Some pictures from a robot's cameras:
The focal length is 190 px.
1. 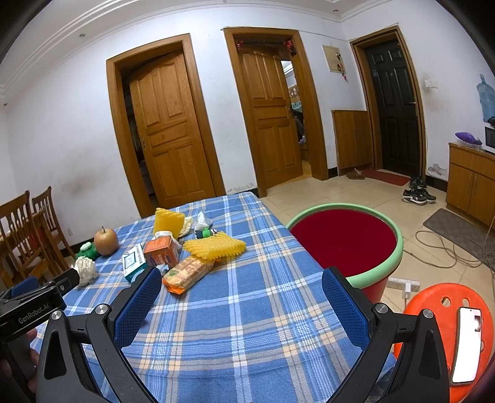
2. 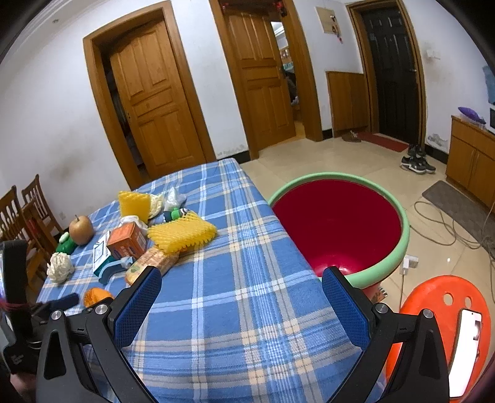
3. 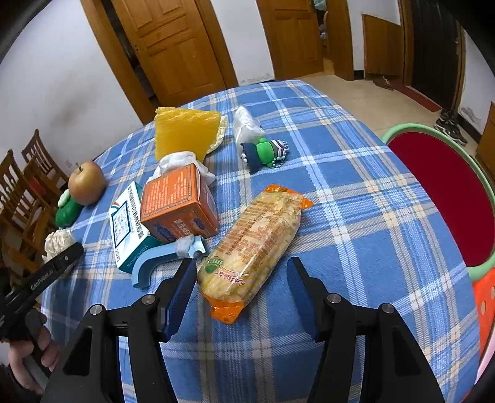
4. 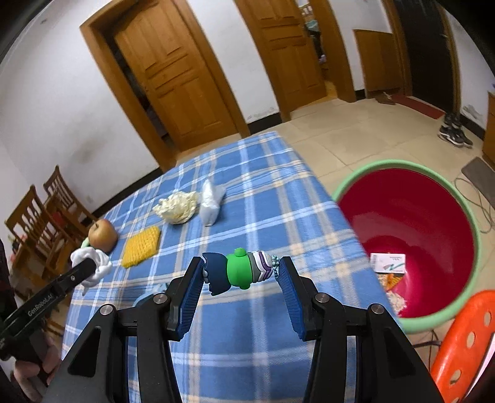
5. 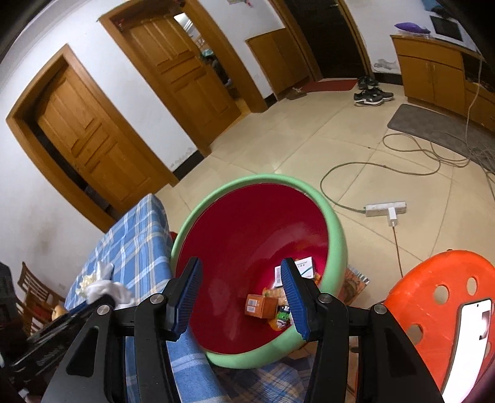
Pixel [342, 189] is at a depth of 3 ft.
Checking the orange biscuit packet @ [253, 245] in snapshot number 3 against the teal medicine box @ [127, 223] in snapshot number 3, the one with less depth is the orange biscuit packet.
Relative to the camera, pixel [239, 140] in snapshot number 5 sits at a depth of 6 ft.
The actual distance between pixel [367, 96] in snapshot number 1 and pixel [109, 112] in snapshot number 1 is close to 11 ft.
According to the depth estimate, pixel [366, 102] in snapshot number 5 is 4 ft from the camera.
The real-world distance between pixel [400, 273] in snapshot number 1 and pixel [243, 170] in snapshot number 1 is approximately 6 ft.
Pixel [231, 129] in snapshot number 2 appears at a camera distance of 6 ft.
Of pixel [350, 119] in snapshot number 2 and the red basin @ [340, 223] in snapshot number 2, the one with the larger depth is pixel [350, 119] in snapshot number 2.
